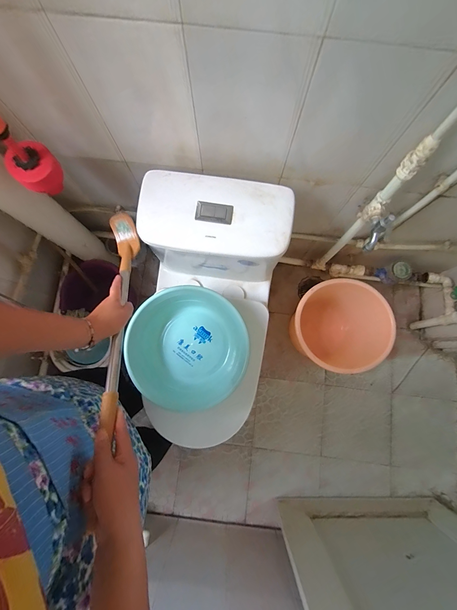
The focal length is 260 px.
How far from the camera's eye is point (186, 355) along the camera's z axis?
2.540 feet

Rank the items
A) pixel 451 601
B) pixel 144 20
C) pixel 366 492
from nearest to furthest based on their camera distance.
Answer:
pixel 144 20 < pixel 451 601 < pixel 366 492

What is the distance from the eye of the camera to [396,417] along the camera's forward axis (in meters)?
1.11

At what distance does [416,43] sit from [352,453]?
4.172ft

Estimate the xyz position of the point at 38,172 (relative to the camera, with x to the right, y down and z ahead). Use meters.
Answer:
(-0.387, -0.271, 0.528)

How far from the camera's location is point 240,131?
21.14 inches

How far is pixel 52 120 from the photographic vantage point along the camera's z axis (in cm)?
56.4

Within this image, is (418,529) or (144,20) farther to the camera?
(418,529)

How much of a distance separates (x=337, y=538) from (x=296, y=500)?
0.640ft

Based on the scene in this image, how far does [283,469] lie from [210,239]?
1012mm

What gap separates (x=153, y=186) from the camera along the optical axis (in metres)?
0.61

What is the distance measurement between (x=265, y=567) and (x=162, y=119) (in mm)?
1350

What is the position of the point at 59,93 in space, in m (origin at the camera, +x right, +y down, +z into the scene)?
(-0.335, -0.419, 0.513)

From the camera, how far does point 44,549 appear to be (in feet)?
0.88

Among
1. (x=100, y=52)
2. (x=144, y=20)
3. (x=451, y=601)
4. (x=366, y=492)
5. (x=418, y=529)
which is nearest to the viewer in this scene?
(x=144, y=20)

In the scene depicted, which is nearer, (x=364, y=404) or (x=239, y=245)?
(x=239, y=245)

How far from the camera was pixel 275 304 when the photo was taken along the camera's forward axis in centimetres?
119.6

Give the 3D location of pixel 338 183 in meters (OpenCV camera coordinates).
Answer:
(0.277, -0.306, 0.652)

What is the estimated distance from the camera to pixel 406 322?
47.01 inches

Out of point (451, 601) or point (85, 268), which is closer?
point (451, 601)

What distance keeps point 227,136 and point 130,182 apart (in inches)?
13.72

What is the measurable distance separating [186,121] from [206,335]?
53.1cm

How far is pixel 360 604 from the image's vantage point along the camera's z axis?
688mm
